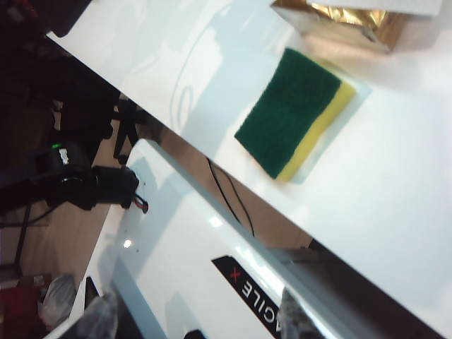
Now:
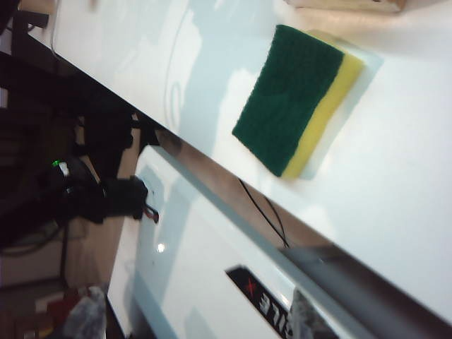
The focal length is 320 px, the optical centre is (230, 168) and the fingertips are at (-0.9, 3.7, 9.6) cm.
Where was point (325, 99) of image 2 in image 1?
[321, 116]
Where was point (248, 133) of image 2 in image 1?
[249, 138]
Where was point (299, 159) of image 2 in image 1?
[293, 166]
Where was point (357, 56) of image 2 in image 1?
[351, 84]
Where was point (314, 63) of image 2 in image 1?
[315, 85]
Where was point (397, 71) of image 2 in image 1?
[384, 101]
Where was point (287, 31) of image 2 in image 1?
[293, 54]
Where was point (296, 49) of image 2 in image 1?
[300, 71]
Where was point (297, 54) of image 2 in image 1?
[301, 75]
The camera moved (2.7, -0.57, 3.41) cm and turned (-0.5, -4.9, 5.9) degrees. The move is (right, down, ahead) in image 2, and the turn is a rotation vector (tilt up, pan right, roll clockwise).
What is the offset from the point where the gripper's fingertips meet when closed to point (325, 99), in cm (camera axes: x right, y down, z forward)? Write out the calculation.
In image 1: (321, 116)
Lens distortion: small
Without the rotation = (321, 116) rotated by (0.5, 4.9, -5.9) degrees = (345, 101)
Shift in x = 345 - 325 = 20 px
Pixels from centre = 345 - 230 = 115 px
Depth = (focal length × move right - pixels from centre × move ahead) / shift = (320 × 2.7 - 115 × 3.41) / 20 = (864 - 392.15) / 20 = 471.85 / 20 = 23.6 cm
Right of the camera = (x - centre x) × depth / focal length = (325 - 230) × 23.6 / 320 = 7.0 cm
Down from the camera = (y - centre y) × depth / focal length = (99 - 168) × 23.6 / 320 = -5.1 cm
Offset = (right, down, depth) - fingertips = (7.0, -5.1, 23.6) - (-0.9, 3.7, 9.6) = (7.9, -8.8, 14.0) cm
Between the fingers? no
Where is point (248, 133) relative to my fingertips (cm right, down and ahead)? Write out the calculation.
In image 1: (249, 138)
Lens distortion: small
Without the rotation = (249, 138) rotated by (0.5, 4.9, -5.9) degrees = (273, 132)
Shift in x = 273 - 248 = 25 px
Pixels from centre = 273 - 230 = 43 px
Depth = (focal length × move right - pixels from centre × move ahead) / shift = (320 × 2.7 - 43 × 3.41) / 25 = (864 - 146.63) / 25 = 717.37 / 25 = 28.7 cm
Right of the camera = (x - centre x) × depth / focal length = (248 - 230) × 28.7 / 320 = 1.6 cm
Down from the camera = (y - centre y) × depth / focal length = (133 - 168) × 28.7 / 320 = -3.1 cm
Offset = (right, down, depth) - fingertips = (1.6, -3.1, 28.7) - (-0.9, 3.7, 9.6) = (2.5, -6.8, 19.1) cm
Between the fingers? no
